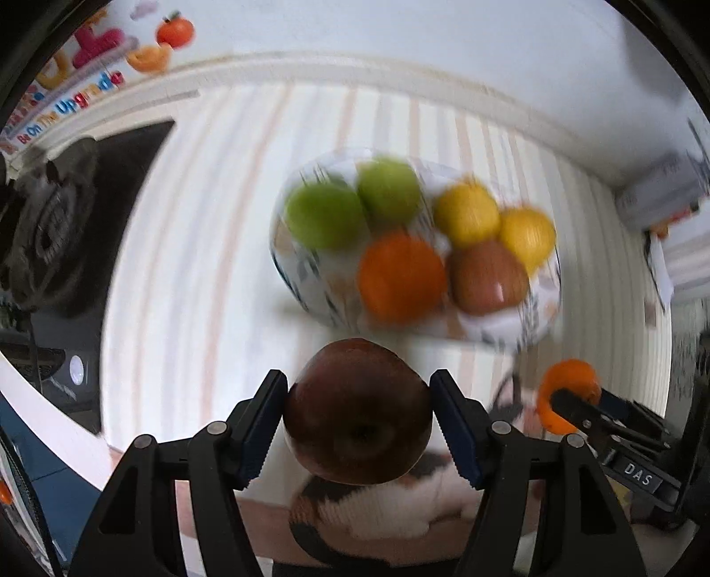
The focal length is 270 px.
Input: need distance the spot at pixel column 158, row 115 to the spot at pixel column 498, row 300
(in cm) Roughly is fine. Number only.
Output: 48
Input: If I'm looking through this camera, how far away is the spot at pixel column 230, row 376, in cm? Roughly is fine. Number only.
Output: 21
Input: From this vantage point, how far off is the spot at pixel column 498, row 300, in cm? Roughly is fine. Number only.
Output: 18
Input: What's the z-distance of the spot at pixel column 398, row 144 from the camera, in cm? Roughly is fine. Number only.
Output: 26
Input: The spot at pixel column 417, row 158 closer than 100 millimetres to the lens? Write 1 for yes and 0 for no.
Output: 0
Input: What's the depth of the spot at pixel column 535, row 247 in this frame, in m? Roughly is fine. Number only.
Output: 0.20
